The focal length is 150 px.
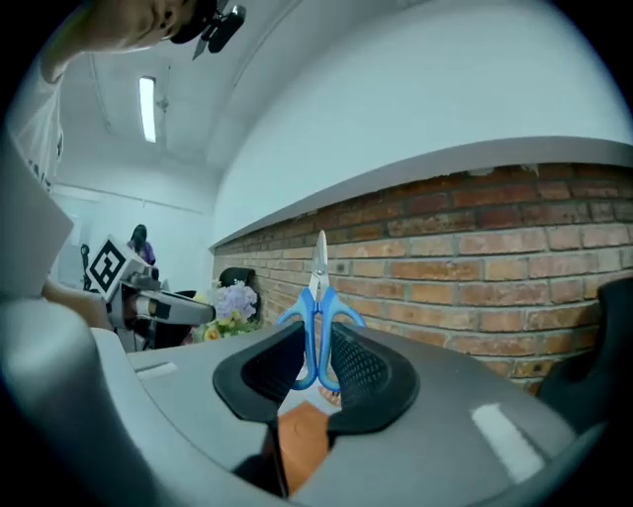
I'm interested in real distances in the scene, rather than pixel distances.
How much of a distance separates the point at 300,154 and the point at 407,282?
59.7cm

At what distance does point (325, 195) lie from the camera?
0.462 m

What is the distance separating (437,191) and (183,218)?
353.7 cm

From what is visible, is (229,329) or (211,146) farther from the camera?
(211,146)

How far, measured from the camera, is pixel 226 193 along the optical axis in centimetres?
175.4

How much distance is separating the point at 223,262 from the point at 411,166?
2.248 m

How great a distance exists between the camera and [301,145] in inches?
21.79

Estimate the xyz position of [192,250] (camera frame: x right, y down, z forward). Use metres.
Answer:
(-2.413, -0.009, 2.374)

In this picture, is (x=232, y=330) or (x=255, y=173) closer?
(x=232, y=330)

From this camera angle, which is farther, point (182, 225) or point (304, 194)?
point (182, 225)

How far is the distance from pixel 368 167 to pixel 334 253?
0.306m

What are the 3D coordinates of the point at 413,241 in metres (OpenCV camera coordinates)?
(0.255, -0.025, 0.355)

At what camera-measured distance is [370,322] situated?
1.331ft

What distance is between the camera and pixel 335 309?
0.378 ft

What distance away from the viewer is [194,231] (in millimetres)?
2410

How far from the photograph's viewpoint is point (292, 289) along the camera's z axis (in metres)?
0.688

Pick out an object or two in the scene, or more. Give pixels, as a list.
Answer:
- scissors (318, 316)
- box (302, 436)

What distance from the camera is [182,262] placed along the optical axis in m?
2.237
